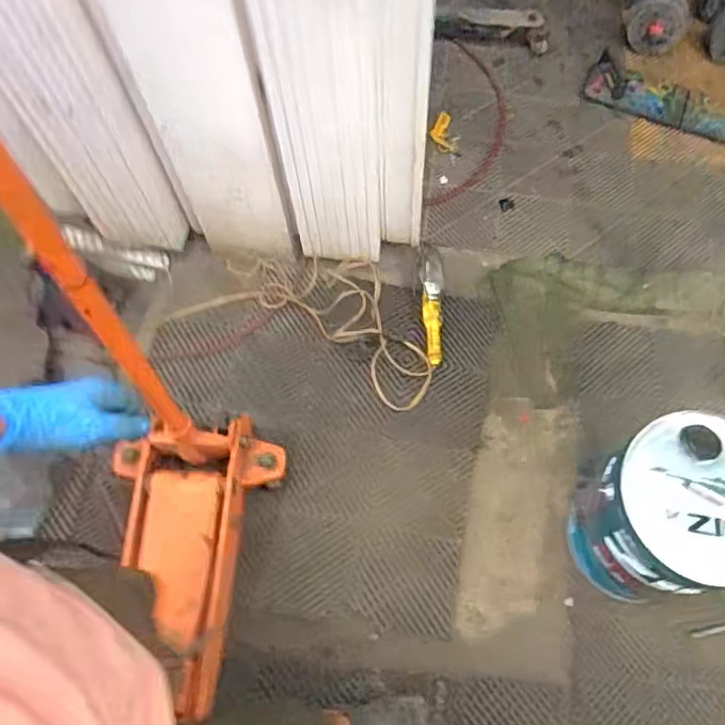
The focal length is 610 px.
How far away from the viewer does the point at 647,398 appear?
1.413 metres

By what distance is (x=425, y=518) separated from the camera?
1.353 m

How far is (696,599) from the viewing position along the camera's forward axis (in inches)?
48.84

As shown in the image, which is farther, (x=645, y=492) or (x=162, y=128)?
(x=162, y=128)

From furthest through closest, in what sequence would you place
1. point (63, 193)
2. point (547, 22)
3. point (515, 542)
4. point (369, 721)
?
point (547, 22) → point (63, 193) → point (515, 542) → point (369, 721)

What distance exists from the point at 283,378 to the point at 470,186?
2.566 feet

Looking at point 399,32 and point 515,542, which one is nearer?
point 399,32

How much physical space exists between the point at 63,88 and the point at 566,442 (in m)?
1.244

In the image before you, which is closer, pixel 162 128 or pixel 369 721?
pixel 369 721

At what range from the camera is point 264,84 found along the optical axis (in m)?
1.247

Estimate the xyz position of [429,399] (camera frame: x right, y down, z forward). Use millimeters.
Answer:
(169, 89, 1443)

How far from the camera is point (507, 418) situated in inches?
56.38

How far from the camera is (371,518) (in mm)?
1357

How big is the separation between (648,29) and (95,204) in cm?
169.4

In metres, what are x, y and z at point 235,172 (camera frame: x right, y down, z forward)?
(-0.279, -0.436, 1.437)

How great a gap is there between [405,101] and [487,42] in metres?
0.990

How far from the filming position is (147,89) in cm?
126.1

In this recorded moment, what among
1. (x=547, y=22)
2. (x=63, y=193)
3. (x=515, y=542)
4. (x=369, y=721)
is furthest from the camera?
(x=547, y=22)

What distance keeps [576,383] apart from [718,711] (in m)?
0.752

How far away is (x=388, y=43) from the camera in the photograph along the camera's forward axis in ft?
3.476

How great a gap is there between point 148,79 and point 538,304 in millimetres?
1012

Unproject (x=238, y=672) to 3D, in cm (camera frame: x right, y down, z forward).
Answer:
(-22.4, 58.4, 119.2)

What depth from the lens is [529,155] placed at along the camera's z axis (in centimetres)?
174.5
